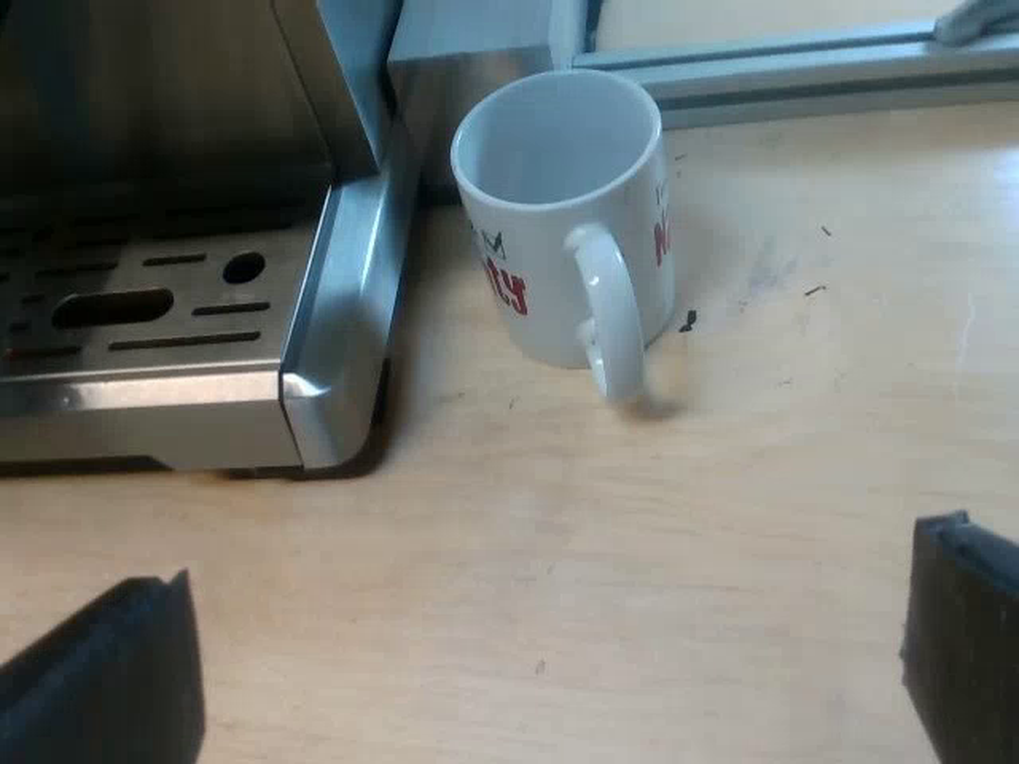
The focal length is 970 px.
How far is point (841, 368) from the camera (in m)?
0.399
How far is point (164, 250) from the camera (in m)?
0.432
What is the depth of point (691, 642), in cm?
33.8
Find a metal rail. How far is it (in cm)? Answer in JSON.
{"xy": [796, 72], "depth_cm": 48.3}
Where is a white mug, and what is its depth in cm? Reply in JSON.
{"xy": [566, 223], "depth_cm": 35.4}
